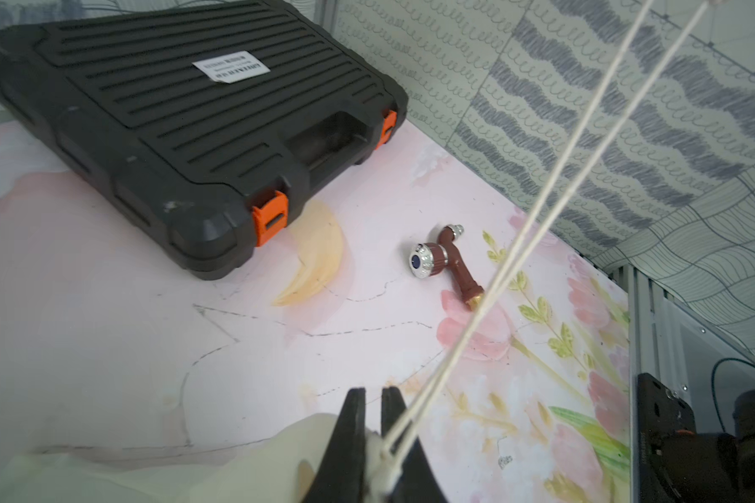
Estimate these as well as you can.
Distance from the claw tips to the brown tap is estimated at 23.9 cm.
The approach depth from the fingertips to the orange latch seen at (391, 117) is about 36.7 cm.
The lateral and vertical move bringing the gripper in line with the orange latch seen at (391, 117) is 2.6 cm to the right and 5.6 cm up.
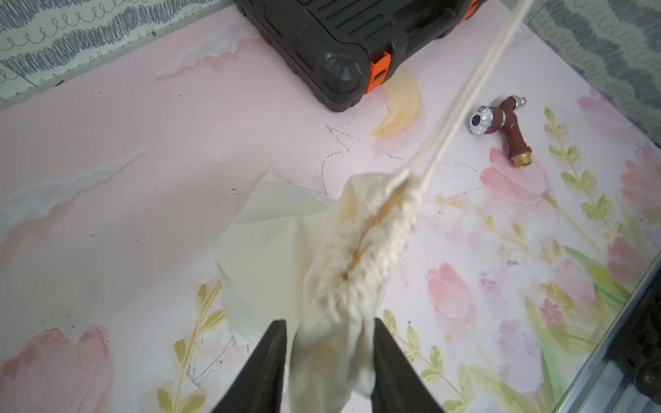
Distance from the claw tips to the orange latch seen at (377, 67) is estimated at 31.2 cm.
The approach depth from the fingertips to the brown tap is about 28.6 cm.
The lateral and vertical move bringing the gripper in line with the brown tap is 24.1 cm to the right and 3.6 cm up.
